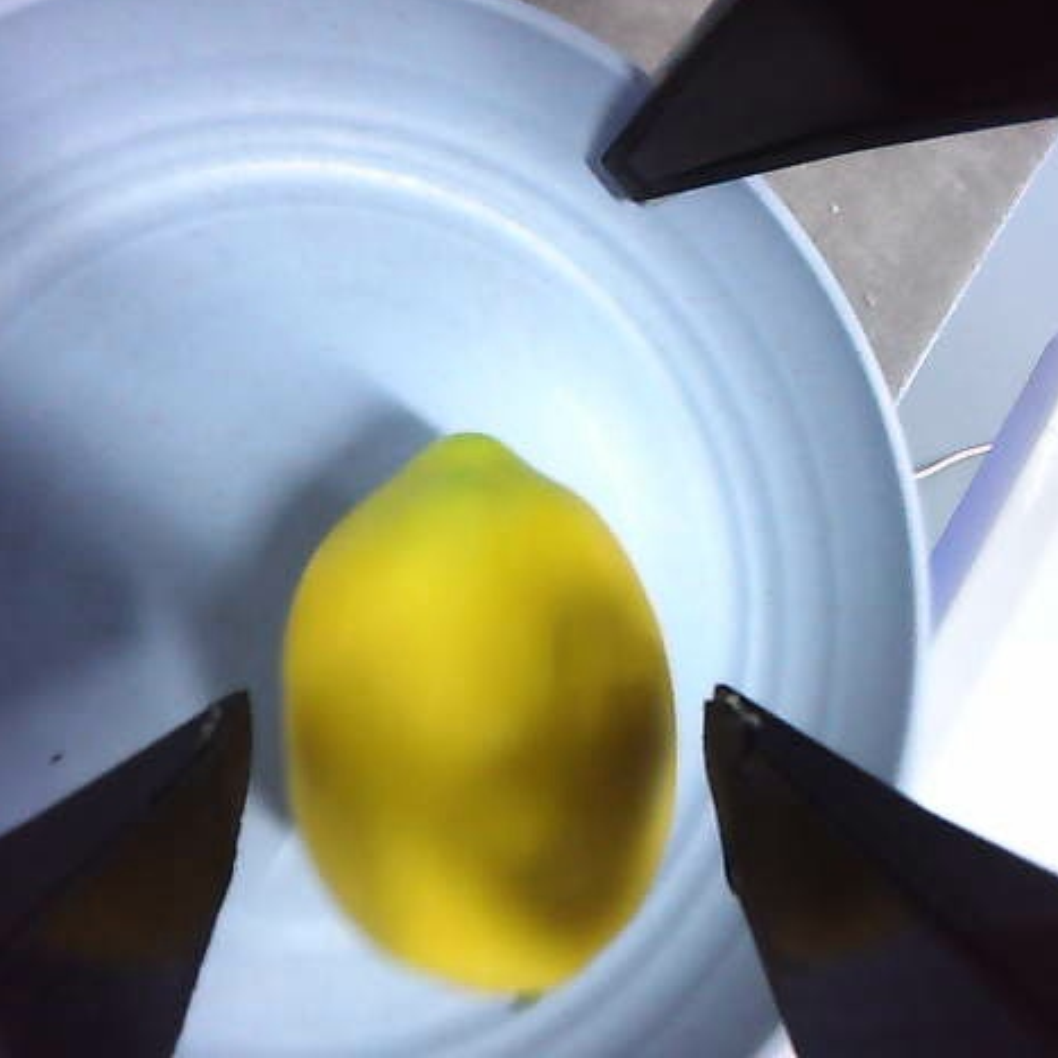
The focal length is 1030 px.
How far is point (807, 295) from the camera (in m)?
0.20
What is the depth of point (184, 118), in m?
0.19
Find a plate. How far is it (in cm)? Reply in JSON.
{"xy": [14, 424], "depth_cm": 18.9}
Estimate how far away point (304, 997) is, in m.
0.20
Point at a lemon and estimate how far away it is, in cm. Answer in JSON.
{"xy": [476, 705], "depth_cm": 13.4}
